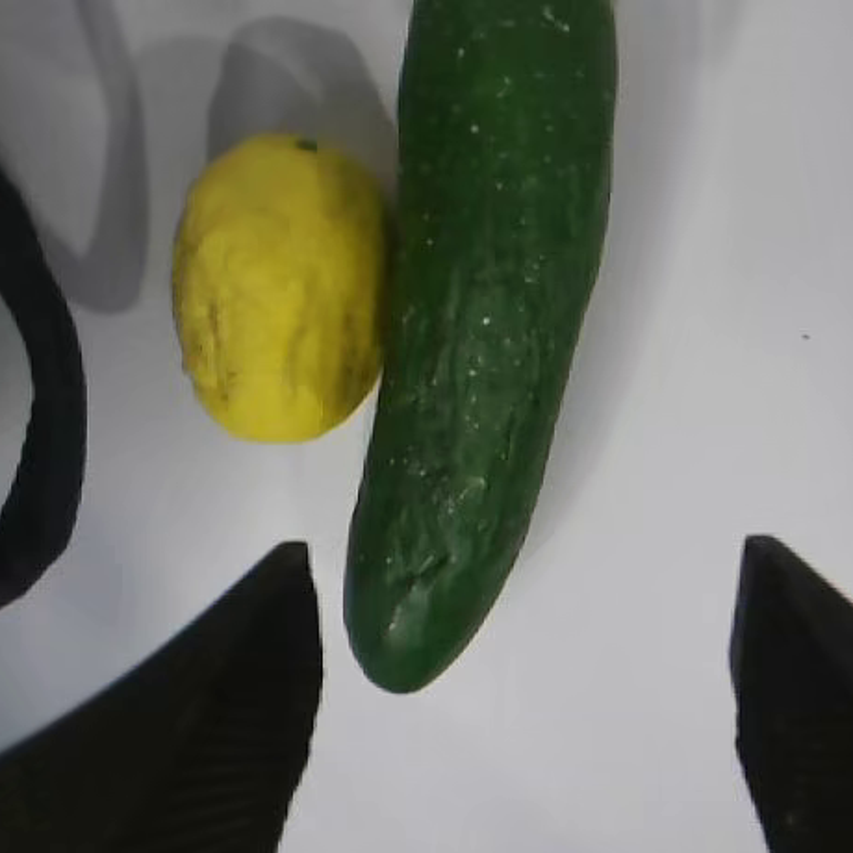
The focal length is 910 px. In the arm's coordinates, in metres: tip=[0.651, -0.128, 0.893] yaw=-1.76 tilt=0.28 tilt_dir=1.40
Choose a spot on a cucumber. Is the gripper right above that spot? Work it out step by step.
Cucumber: pixel (507, 101)
Spot straight below the gripper: (632, 340)
Error right in the image: about -0.021 m
Error up in the image: about 0.055 m
Image right, in the arm's axes = (cos(yaw), sin(yaw)) = (cos(-1.76), sin(-1.76)) = (-0.188, -0.982)
Image up, in the arm's axes = (-sin(yaw), cos(yaw)) = (0.982, -0.188)
Move = error right * image right + error up * image up = -0.021 * (-0.188, -0.982) + 0.055 * (0.982, -0.188) = (0.058, 0.010) m
Goal = tip + move = (0.651, -0.128) + (0.058, 0.010) = (0.709, -0.118) m
Distance to move = sqrt(0.058^2 + 0.010^2) = 0.059 m
Lined up (within 0.02 m)? 0.059 >= 0.02, so no
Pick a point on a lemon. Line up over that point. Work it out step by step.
Lemon: pixel (279, 241)
Spot straight below the gripper: (632, 340)
Error right in the image: about -0.067 m
Error up in the image: about 0.028 m
Image right, in the arm's axes = (cos(yaw), sin(yaw)) = (cos(-1.76), sin(-1.76)) = (-0.188, -0.982)
Image up, in the arm's axes = (-sin(yaw), cos(yaw)) = (0.982, -0.188)
Move = error right * image right + error up * image up = -0.067 * (-0.188, -0.982) + 0.028 * (0.982, -0.188) = (0.040, 0.061) m
Goal = tip + move = (0.651, -0.128) + (0.040, 0.061) = (0.691, -0.067) m
Distance to move = sqrt(0.040^2 + 0.061^2) = 0.073 m
Lined up before the move (within 0.02 m)? 0.073 >= 0.02, so no
